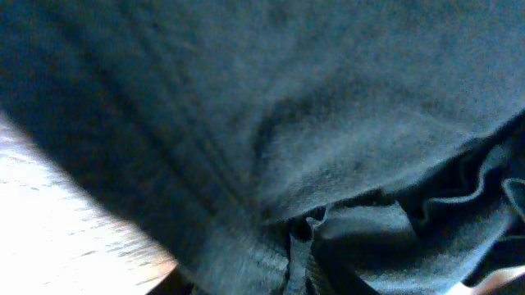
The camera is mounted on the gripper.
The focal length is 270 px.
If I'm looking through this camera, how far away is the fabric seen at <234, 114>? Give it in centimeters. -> Around 7.4 centimeters.
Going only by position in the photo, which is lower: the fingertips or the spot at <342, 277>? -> The spot at <342, 277> is lower in the photo.
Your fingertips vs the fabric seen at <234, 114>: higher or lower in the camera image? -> The fingertips are lower in the camera image.
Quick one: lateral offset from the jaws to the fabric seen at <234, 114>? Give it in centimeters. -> 0.7 centimeters to the left to line up with the fabric seen at <234, 114>.
